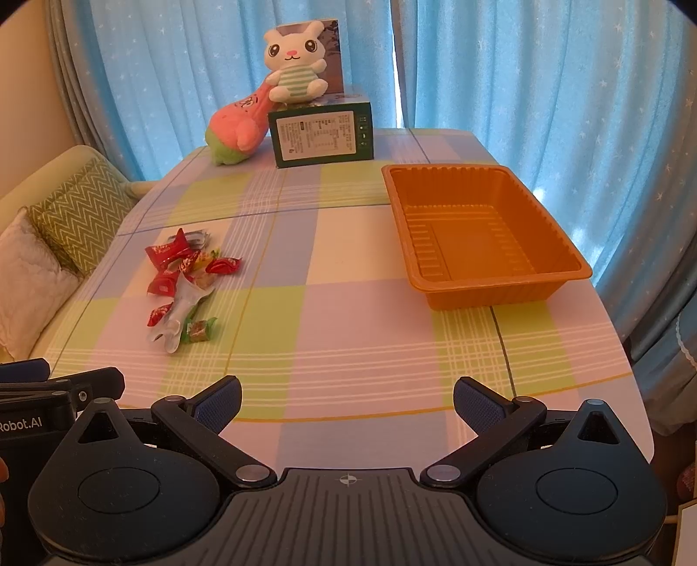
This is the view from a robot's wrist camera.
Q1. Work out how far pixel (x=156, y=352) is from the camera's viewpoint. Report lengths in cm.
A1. 34.1

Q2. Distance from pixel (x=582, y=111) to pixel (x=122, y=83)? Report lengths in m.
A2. 1.655

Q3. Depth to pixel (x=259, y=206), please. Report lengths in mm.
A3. 534

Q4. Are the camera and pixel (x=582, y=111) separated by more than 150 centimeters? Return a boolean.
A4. false

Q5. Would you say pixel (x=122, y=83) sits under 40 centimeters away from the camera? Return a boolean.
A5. false

